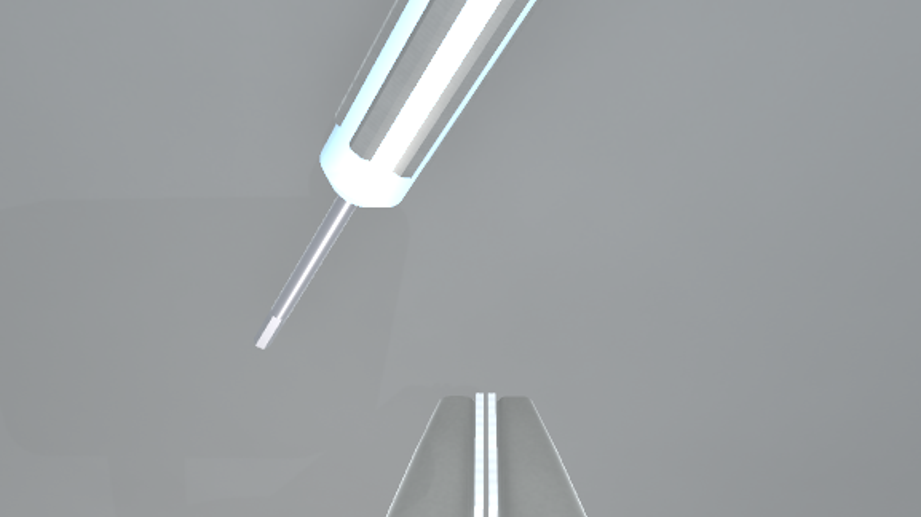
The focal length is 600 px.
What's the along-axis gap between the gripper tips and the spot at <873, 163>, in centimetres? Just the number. 1.3
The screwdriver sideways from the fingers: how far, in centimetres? 1.1 to the left
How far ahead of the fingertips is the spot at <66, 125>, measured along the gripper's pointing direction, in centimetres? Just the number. 1.6
